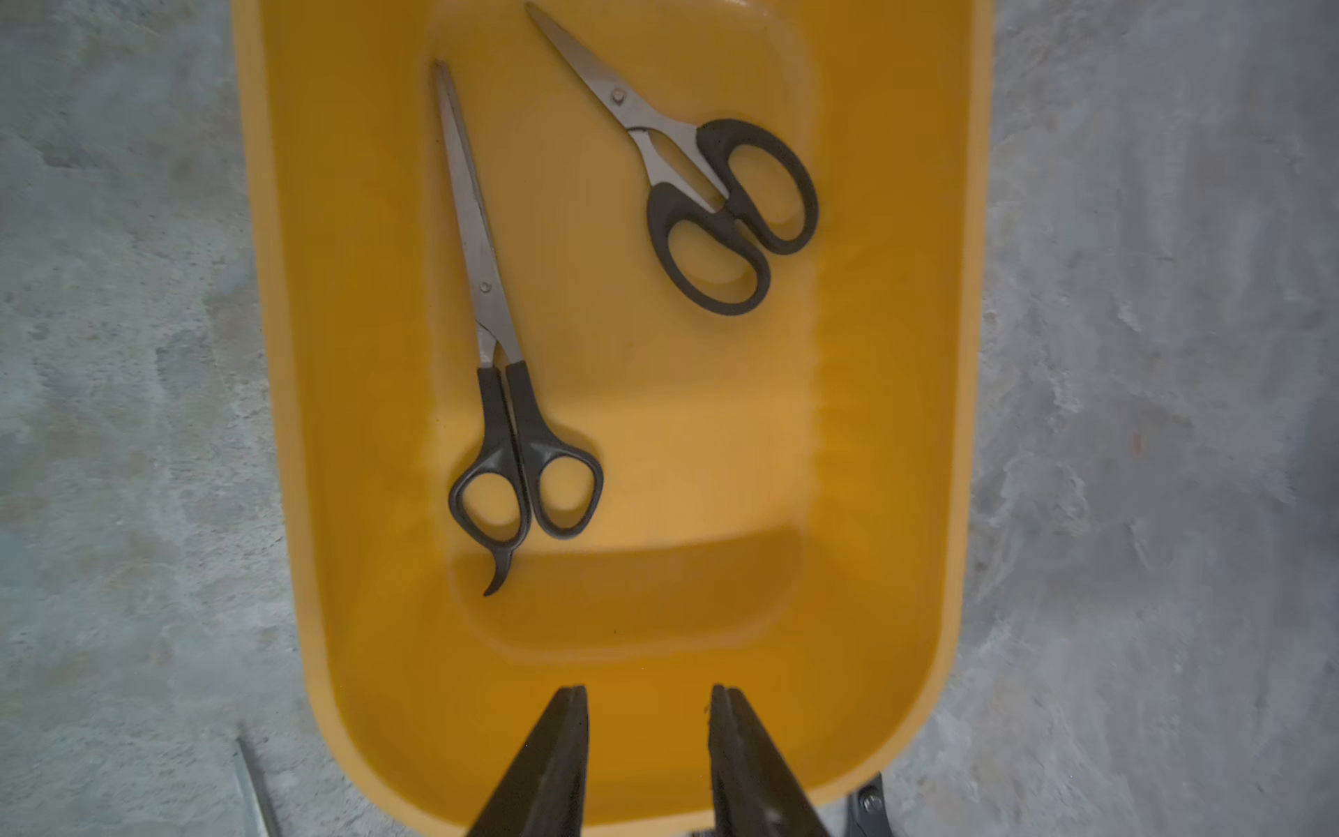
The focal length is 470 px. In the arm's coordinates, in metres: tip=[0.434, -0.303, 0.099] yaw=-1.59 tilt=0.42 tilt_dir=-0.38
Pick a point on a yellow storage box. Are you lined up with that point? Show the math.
Yellow storage box: pixel (289, 406)
Where the gripper would land: (622, 565)
Offset right in the image ≈ -0.074 m
Offset up in the image ≈ 0.056 m
Image right, in the arm's axes = (cos(yaw), sin(yaw)) = (cos(-1.59), sin(-1.59)) = (-0.019, -1.000)
Image up, in the arm's axes = (-sin(yaw), cos(yaw)) = (1.000, -0.019)
Move = offset right × image right + offset up × image up = -0.074 × (-0.019, -1.000) + 0.056 × (1.000, -0.019) = (0.057, 0.073) m
Target = tip + move = (0.434, -0.303) + (0.057, 0.073) = (0.491, -0.230) m
Length of the move = √(0.057² + 0.073²) = 0.093 m
Lined up (within 0.02 m)? 0.093 ≥ 0.02, so no
